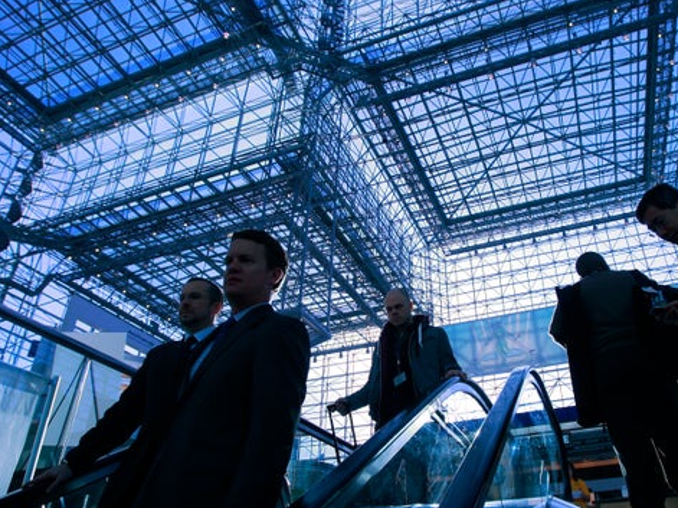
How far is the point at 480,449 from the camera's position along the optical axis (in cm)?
169

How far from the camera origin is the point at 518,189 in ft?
58.5

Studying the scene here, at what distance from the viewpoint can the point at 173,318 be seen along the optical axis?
2132 cm

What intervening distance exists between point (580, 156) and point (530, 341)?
591cm

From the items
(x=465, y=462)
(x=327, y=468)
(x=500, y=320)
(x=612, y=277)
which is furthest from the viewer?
(x=500, y=320)

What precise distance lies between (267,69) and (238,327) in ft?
39.9

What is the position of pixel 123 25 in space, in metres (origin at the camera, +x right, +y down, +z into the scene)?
(-5.05, -5.40, 13.63)

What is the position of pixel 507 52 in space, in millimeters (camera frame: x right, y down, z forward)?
(3929, -4685, 12557)

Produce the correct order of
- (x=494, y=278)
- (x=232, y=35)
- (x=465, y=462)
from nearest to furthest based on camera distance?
(x=465, y=462)
(x=232, y=35)
(x=494, y=278)

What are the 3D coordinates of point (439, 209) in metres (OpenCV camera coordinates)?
(3.39, -1.48, 18.17)

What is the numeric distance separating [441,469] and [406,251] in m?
16.4

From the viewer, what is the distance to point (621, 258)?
1892 centimetres

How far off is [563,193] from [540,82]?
5.00 m

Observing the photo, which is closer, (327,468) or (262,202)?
(327,468)

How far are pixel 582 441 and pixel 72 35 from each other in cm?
1486

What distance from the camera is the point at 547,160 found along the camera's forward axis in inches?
652

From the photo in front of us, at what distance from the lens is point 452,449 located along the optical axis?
8.64ft

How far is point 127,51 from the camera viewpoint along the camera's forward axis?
14.0m

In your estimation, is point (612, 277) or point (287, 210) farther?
point (287, 210)

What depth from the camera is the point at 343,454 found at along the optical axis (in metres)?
4.81

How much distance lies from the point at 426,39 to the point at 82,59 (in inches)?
330

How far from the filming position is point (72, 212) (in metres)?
14.5

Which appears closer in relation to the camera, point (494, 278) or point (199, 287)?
point (199, 287)
